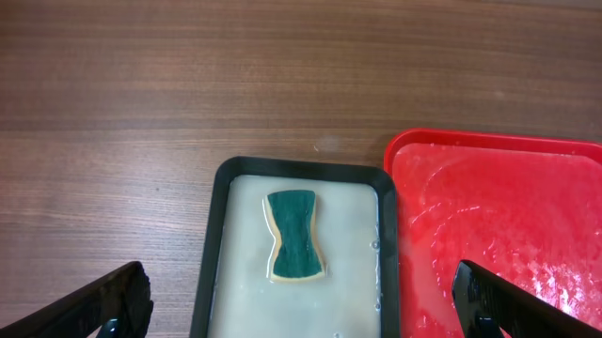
The red tray at pixel x=500, y=192 lies roughly 354 millimeters from the fingertips.
Seen from the camera, the sponge at pixel x=295, y=266 lies at a depth of 296 millimeters.
Lining my fingers up with the sponge at pixel x=295, y=266 takes a sideways move of 5 millimeters left.
